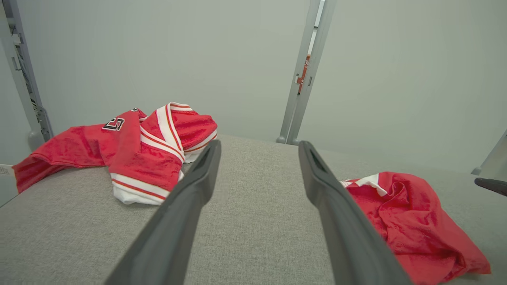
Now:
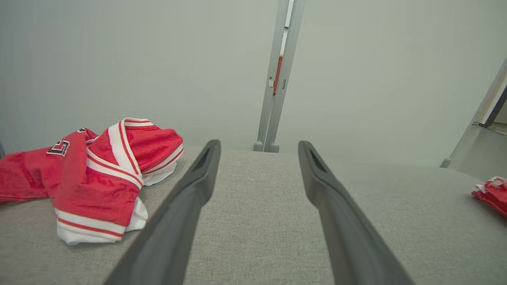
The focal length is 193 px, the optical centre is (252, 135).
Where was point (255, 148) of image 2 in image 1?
[277, 140]
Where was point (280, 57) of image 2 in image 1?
[308, 56]
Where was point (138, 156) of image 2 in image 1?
[180, 135]
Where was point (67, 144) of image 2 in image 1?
[122, 120]
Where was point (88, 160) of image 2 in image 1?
[140, 135]
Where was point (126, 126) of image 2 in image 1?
[171, 110]
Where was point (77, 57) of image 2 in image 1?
[121, 49]
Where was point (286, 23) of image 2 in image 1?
[316, 23]
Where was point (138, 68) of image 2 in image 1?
[174, 61]
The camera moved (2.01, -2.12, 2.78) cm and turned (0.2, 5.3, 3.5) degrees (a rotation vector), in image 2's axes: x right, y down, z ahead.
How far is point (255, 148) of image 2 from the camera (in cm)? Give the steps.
In image 1: (277, 140)
Lens distortion: small
Without the rotation = (277, 140) rotated by (-0.2, -5.3, -3.5) degrees = (259, 140)
Shift in y = 140 - 148 = -8 px, too small to triangulate
Depth ≈ 80.9 cm
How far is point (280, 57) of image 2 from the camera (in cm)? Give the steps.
In image 1: (308, 56)
Lens distortion: small
Without the rotation = (308, 56) rotated by (-0.2, -5.3, -3.5) degrees = (284, 56)
Shift in x = 284 - 280 = 4 px, too small to triangulate
Depth ≈ 68.0 cm
